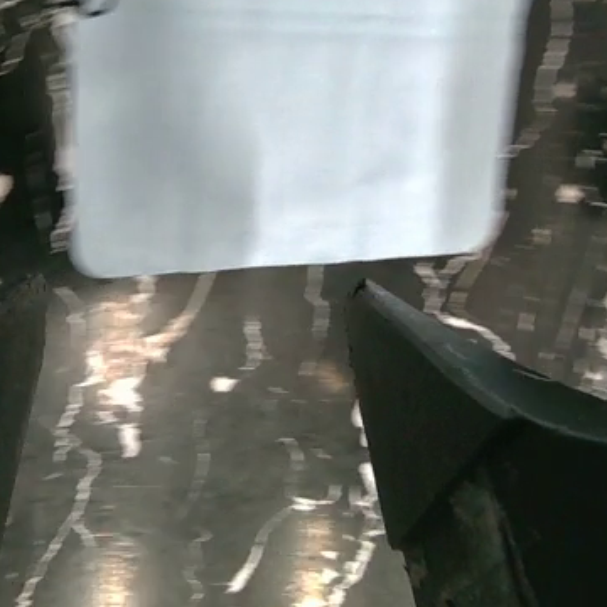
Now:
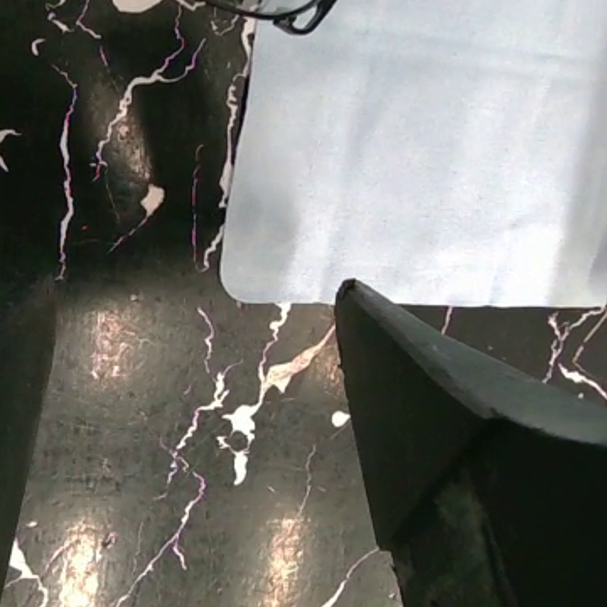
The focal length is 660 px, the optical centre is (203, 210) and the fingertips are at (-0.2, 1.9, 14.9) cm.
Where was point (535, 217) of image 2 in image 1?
[385, 170]
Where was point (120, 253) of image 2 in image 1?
out of view
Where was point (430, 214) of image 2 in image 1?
[280, 177]
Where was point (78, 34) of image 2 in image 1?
out of view
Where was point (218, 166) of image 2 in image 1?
[50, 151]
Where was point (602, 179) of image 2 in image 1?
[444, 128]
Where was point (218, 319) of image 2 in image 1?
[78, 296]
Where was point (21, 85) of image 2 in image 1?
out of view
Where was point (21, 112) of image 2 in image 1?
out of view
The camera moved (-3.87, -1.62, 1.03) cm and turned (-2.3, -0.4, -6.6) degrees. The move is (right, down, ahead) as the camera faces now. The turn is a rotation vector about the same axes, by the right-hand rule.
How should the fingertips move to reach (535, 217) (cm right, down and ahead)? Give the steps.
In image 1: (385, 170)
Lens distortion: small
With the camera's turn undone = (385, 170) rotated by (2.3, 0.4, 6.6) degrees = (395, 165)
Shift in x = 395 - 535 = -140 px
Pixels from centre = 395 - 203 = 192 px
Depth = (focal length * move right - pixels from centre * move ahead) / shift = (660 * (-3.87) - 192 * 1.03) / (-140) = (-2554.2 - 197.76) / (-140) = -2751.96 / (-140) = 19.7 cm
Right of the camera = (x - centre x) * depth / focal length = (535 - 203) * 19.7 / 660 = 9.9 cm
Down from the camera = (y - centre y) * depth / focal length = (217 - 210) * 19.7 / 660 = 0.2 cm
From the fingertips = (right, down, depth) - fingertips = (9.9, 0.2, 19.7) - (-0.2, 1.9, 14.9) = (10.1, -1.7, 4.8) cm
Between the fingers? no
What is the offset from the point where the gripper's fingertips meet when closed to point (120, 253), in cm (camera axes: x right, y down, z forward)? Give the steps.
In image 1: out of view, so can't triangulate
Depth by eye ~ 16.3 cm
Right of the camera = (x - centre x) * depth / focal length = (120 - 203) * 16.3 / 660 = -2.0 cm
Down from the camera = (y - centre y) * depth / focal length = (253 - 210) * 16.3 / 660 = 1.1 cm
From the fingertips = (right, down, depth) - fingertips = (-2.0, 1.1, 16.3) - (-0.2, 1.9, 14.9) = (-1.8, -0.8, 1.4) cm
Between the fingers? no
